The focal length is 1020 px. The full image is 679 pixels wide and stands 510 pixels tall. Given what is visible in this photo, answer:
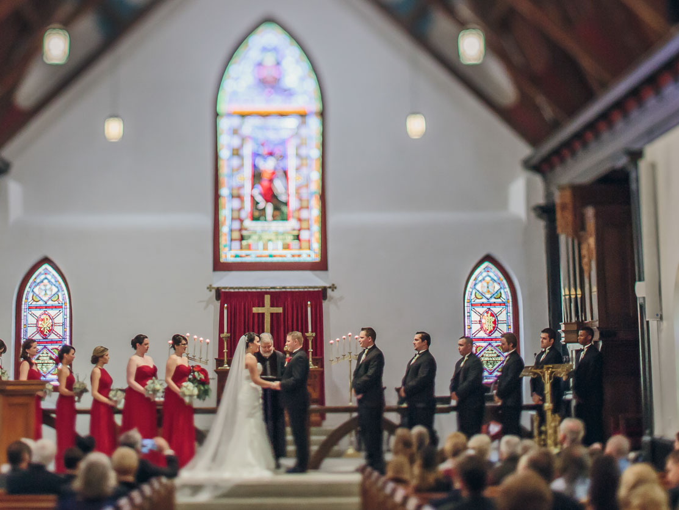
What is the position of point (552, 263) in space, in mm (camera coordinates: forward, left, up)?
(12791, -2636, -106)

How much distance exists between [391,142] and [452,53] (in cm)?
138

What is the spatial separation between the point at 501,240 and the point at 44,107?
623cm

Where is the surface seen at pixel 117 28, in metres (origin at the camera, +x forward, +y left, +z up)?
(13.13, 2.90, 2.95)

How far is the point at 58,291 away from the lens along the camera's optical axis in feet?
42.9

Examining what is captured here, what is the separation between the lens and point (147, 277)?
42.9ft

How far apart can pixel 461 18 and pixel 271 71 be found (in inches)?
110

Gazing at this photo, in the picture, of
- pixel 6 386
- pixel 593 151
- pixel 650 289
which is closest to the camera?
pixel 6 386

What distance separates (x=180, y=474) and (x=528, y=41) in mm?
6506

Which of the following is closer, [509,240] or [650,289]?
[650,289]

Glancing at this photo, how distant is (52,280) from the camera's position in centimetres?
1310

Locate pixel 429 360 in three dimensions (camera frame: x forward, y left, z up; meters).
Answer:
(8.74, -0.76, -0.90)

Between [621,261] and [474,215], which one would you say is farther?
[474,215]

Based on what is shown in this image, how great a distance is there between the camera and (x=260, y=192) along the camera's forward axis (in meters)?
13.5

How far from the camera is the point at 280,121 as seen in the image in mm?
13641

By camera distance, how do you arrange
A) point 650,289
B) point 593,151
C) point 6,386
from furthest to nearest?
point 593,151, point 650,289, point 6,386

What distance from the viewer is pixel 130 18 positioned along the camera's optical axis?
13.1 meters

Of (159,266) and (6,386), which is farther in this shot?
(159,266)

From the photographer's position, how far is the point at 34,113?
1311cm

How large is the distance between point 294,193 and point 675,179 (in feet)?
18.1

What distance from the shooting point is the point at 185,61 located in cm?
1348

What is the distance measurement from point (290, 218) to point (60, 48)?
15.5 feet

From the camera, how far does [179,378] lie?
9.22 meters
